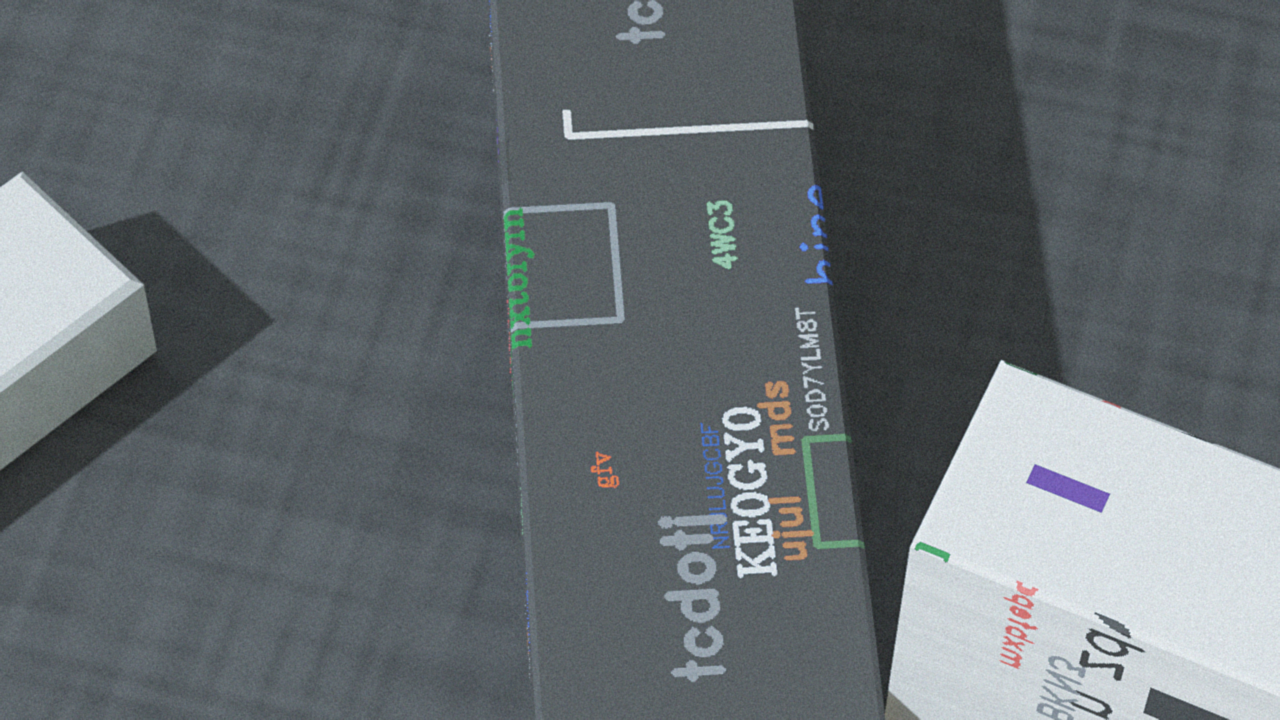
Question: What is the distance between the camera and the spot at pixel (347, 322)? No need to be exact.
Answer: Around 0.49 meters

Question: Work out how far the spot at pixel (1090, 164) is from the camera's viewpoint. No need to be exact.
Answer: Around 0.51 meters

Question: The spot at pixel (499, 359) — depth? No need to be exact.
Answer: Around 0.49 meters

